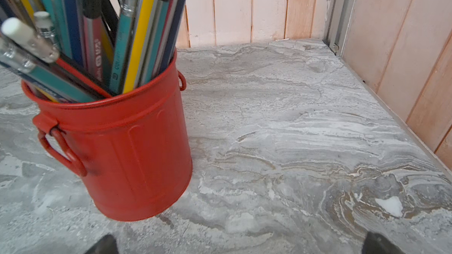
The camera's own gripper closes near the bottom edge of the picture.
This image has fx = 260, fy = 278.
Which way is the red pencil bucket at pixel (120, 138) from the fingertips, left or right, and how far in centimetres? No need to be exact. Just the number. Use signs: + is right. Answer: -8
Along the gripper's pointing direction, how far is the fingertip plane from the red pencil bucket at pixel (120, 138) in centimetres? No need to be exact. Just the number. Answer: 7
